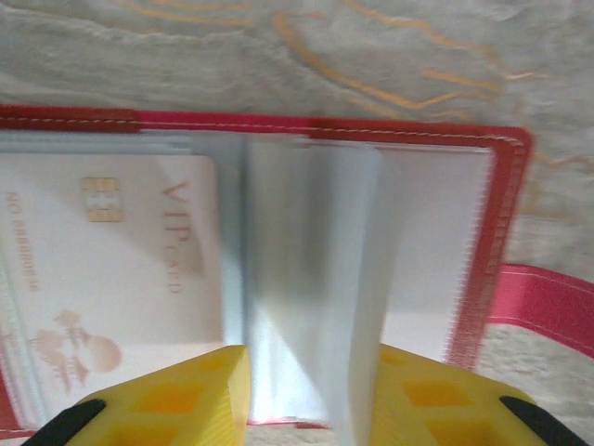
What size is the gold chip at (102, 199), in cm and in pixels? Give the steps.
True span ~ 1.1 cm
Edge pixels: (102, 177), (102, 221)
Apparent span = 221 - 177 = 44 px
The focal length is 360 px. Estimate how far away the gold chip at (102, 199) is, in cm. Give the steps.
Distance = focal length * true span / apparent span = 360 * 1.1 / 44 = 9.0 cm
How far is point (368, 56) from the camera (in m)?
0.090
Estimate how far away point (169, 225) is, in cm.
9.5
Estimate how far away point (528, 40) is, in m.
0.091
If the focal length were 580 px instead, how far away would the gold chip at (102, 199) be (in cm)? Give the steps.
Distance = focal length * true span / apparent span = 580 * 1.1 / 44 = 14.5 cm
